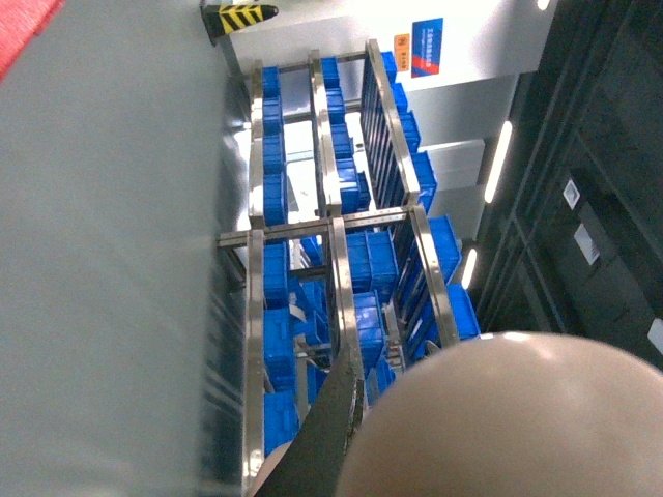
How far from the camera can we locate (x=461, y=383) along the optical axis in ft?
0.261

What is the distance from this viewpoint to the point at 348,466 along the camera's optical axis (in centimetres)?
7.8

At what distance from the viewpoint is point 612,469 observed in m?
0.063

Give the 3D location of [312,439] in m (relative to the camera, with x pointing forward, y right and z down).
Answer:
(0.079, -0.006, 0.035)

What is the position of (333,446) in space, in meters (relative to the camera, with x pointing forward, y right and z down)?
(0.079, -0.002, 0.036)

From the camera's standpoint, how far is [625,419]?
0.220 ft

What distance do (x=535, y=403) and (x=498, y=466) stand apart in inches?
0.52

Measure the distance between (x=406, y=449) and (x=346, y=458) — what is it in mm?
13

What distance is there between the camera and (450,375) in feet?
0.271

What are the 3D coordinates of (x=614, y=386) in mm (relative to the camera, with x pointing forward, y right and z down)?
(72, 48, 23)

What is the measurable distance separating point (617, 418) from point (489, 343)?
0.082 feet

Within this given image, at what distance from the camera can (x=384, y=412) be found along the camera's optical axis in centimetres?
8.4

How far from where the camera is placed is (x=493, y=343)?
8.5 cm

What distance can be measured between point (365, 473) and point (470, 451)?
0.019m

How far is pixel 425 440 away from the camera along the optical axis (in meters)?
0.073

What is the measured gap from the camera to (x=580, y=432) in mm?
67
